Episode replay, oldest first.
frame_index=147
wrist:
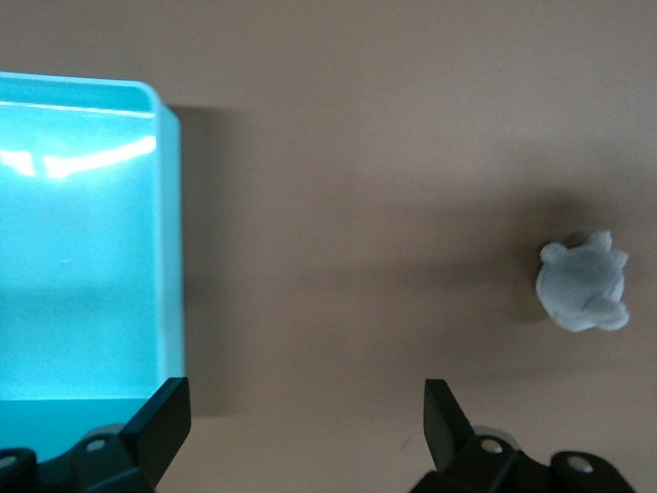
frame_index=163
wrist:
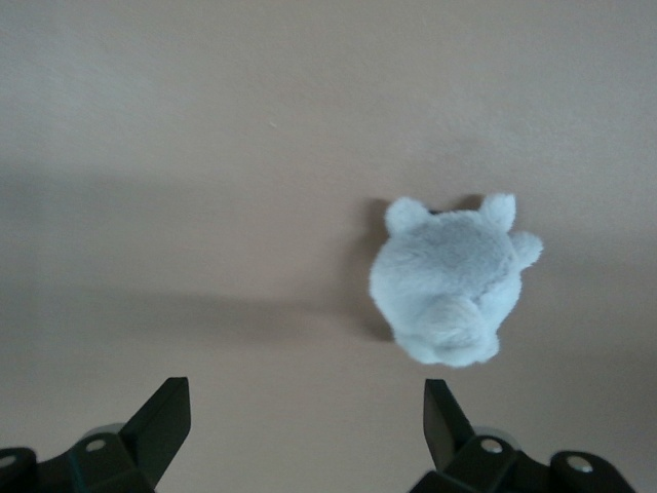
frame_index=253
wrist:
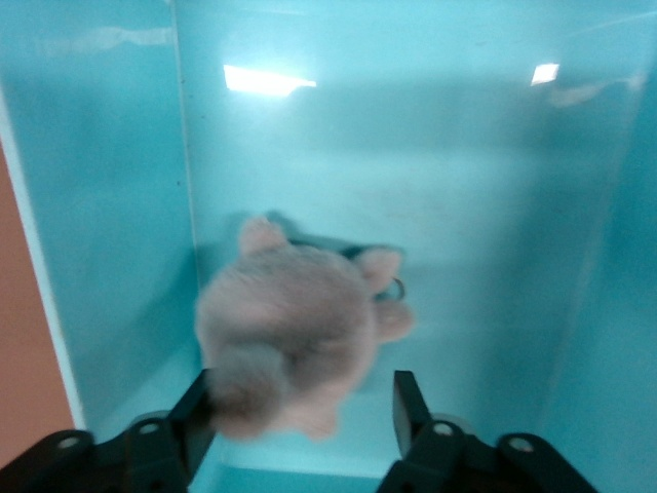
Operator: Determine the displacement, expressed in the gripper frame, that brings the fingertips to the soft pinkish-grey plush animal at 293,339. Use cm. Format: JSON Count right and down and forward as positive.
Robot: {"right_cm": -0.6, "down_cm": -2.5, "forward_cm": 0.3}
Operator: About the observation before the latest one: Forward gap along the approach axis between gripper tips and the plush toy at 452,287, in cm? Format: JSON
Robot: {"estimate_cm": 3.4}
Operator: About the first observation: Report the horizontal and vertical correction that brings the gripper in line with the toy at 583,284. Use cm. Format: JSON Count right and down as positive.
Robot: {"right_cm": 26.3, "down_cm": -0.8}
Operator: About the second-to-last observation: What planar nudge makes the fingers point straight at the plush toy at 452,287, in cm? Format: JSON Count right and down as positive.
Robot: {"right_cm": 6.9, "down_cm": -4.1}
